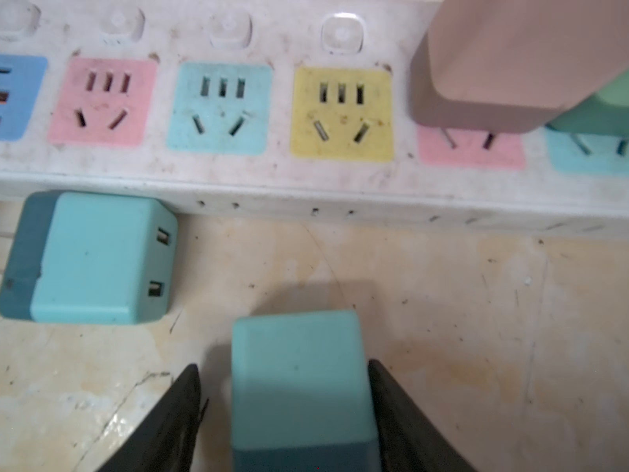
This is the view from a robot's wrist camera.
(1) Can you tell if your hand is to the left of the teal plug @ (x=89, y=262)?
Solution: nope
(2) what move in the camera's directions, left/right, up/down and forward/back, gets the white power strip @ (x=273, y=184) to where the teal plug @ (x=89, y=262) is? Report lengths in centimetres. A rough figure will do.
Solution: left 6 cm, down 2 cm, back 0 cm
